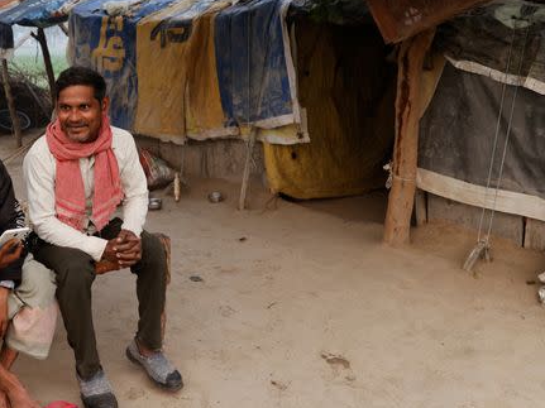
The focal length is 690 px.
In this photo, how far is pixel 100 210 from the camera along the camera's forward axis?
306 centimetres

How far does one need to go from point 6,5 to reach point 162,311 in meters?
7.13

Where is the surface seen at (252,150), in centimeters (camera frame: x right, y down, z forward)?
(-20, -51, 657)

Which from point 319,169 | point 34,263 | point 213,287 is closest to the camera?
point 34,263

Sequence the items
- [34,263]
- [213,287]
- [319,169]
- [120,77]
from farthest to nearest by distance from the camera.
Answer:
1. [120,77]
2. [319,169]
3. [213,287]
4. [34,263]

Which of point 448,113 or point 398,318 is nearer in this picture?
point 398,318

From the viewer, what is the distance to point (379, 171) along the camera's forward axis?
7.11 metres

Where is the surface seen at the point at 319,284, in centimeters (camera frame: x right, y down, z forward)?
(30, 53, 457)

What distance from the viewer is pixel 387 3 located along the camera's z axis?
14.7 ft

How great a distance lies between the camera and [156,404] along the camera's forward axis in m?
3.02

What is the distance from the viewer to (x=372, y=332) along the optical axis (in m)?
3.89

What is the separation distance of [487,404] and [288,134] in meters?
3.35

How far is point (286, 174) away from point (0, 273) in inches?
157

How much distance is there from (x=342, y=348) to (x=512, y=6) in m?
2.60

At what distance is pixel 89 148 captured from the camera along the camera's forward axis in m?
2.93

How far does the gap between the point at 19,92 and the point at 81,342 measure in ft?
30.2

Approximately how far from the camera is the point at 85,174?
9.83 ft

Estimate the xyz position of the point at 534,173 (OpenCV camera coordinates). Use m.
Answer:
(1.71, -0.21, 4.71)

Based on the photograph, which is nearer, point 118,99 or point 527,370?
point 527,370

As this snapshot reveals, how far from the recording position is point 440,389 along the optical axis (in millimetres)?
3310

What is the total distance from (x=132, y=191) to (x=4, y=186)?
0.61 m

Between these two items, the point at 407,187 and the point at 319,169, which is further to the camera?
the point at 319,169

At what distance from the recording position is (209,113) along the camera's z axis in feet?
22.3
